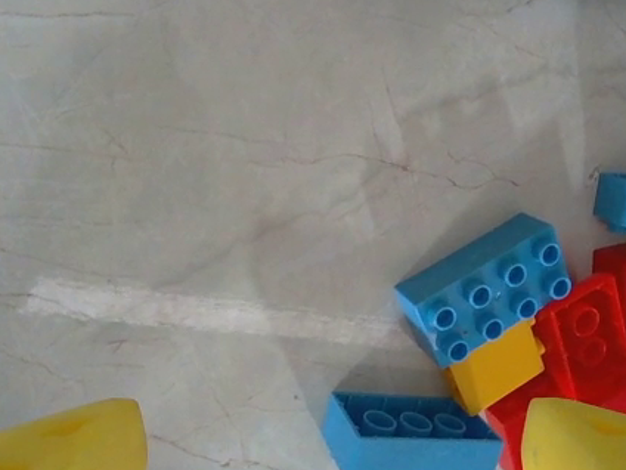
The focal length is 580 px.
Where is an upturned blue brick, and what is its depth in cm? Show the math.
Pixel: (409, 438)
Endpoints: (327, 441), (499, 441)
Apparent span = 499 - 327 = 172 px
Real span ≈ 6.7 cm
Distance from the camera = focal length · real span / apparent span = 580 · 6.7 / 172 = 22.6 cm
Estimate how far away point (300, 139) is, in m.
0.20
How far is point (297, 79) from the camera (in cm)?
19.7
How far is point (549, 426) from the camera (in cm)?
8.3
